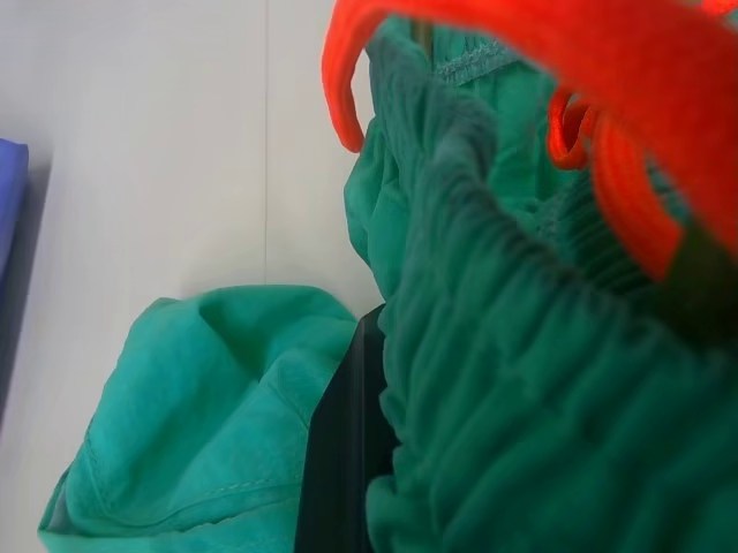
Can you measure the spot at 249,40 to the spot at 571,401, in centimeters? Format: JSON
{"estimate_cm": 27.8}
Is the distance from the camera to the spot at 265,264 smaller than the distance from the camera to the spot at 571,401? Format: JSON
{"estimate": false}
Can you tell how far the spot at 599,398 is from the camera, in centimeters? Format: JSON
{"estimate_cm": 6.3}
Would you say the spot at 249,40 sits under 20 cm away from the camera? Format: JSON
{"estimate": false}
which of the spot at 363,491 and the spot at 296,295 does the camera see from farther away
Format: JSON
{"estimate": "spot at 296,295"}
Need depth of the spot at 620,486 from the camera. Answer in centimeters. Format: JSON
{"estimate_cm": 6.0}
